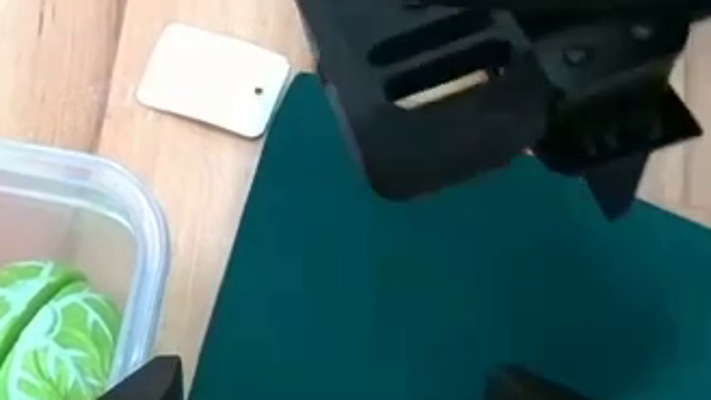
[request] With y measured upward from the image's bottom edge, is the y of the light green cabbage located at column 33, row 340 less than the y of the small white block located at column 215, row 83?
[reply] Yes
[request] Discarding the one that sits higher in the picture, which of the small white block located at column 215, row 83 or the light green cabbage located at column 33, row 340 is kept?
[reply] The light green cabbage
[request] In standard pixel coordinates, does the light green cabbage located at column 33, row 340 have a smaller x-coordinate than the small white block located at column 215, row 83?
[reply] Yes
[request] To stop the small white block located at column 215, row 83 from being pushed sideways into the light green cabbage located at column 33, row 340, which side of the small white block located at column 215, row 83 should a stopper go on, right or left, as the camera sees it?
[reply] Left
